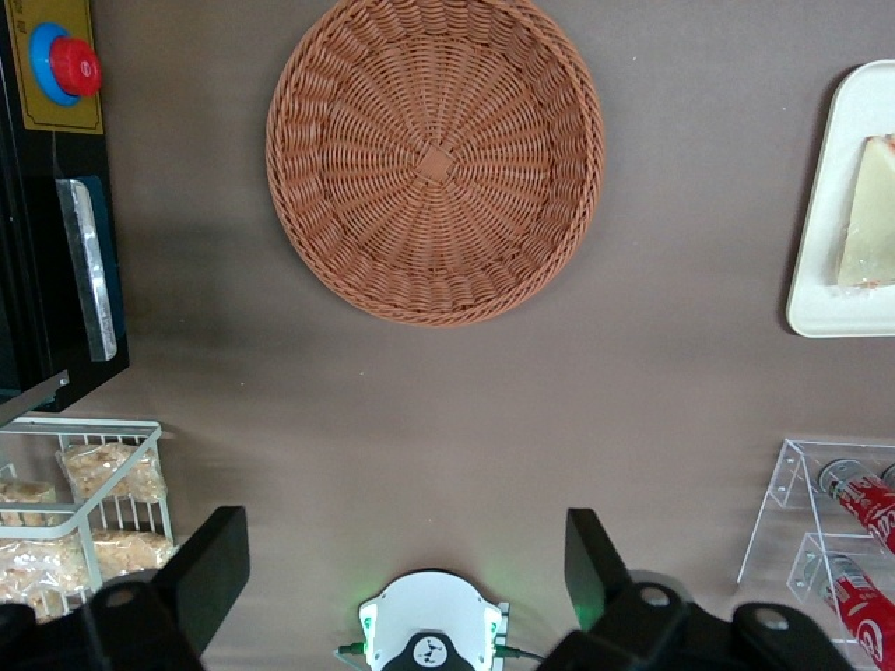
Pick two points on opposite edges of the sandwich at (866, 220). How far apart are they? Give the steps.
True span ≈ 14.3 cm
Edges: (866, 143), (866, 287)
Span in the image = 287 − 143 = 144 px
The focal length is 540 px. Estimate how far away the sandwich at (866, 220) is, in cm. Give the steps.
Distance from the camera = focal length × true span / span in the image = 540 × 14.3 / 144 = 53.6 cm
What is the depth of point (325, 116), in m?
0.494
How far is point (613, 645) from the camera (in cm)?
8.6
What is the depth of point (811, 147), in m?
0.516
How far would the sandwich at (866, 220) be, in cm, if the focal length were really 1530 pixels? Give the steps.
Distance from the camera = focal length × true span / span in the image = 1530 × 14.3 / 144 = 151.9 cm
